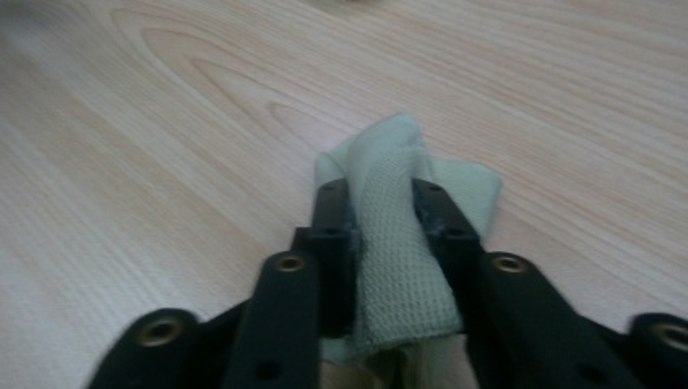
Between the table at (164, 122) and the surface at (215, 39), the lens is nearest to the table at (164, 122).
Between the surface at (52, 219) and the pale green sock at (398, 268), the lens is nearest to the pale green sock at (398, 268).
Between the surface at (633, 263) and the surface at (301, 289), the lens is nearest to the surface at (301, 289).
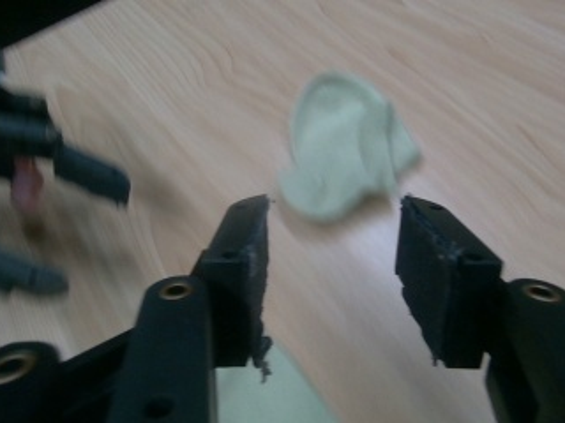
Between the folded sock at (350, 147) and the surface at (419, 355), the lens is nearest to the surface at (419, 355).
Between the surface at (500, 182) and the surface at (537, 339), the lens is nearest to the surface at (537, 339).
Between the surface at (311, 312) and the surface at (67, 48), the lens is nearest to the surface at (311, 312).
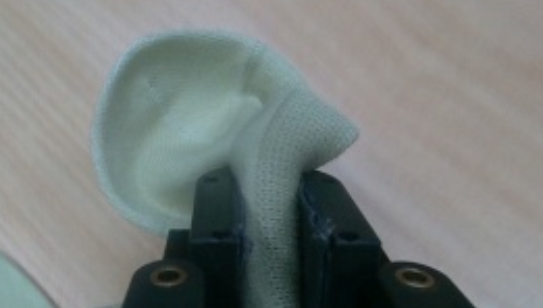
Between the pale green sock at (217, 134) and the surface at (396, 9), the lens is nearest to the pale green sock at (217, 134).
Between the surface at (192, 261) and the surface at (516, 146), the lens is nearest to the surface at (192, 261).
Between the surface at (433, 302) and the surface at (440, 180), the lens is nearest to the surface at (433, 302).
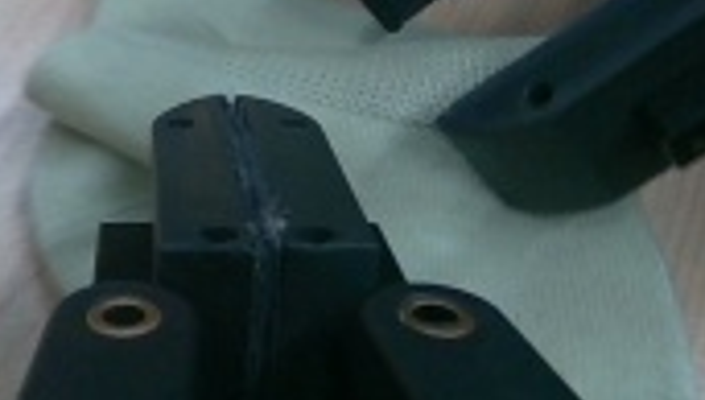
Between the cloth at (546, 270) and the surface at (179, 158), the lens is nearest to the surface at (179, 158).
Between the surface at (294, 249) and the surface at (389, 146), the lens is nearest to the surface at (294, 249).
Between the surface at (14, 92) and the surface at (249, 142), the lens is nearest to the surface at (249, 142).
